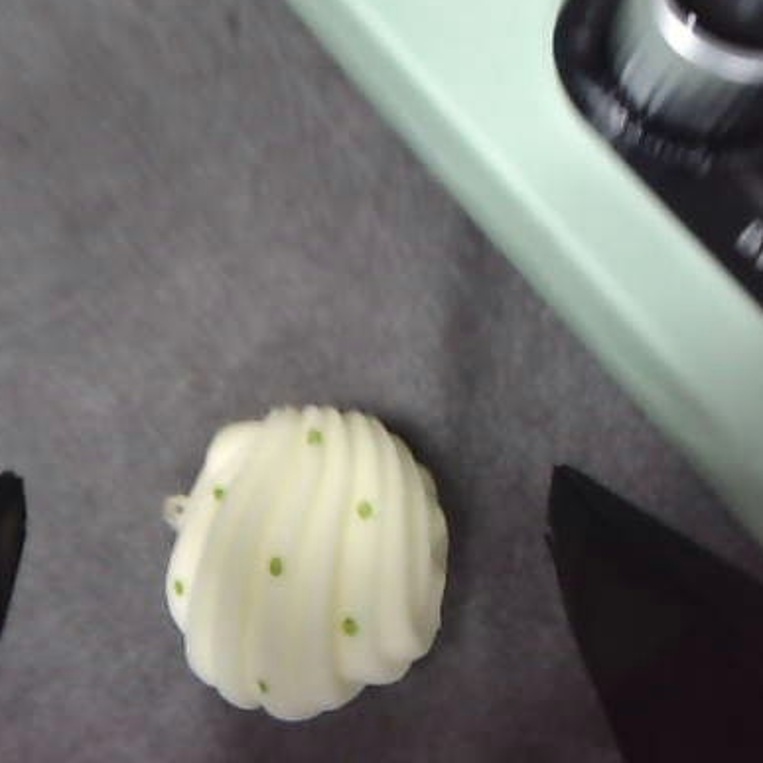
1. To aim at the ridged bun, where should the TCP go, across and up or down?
Right: 0.1in; down: 1.3in.
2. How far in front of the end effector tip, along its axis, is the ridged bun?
About 1.1in.
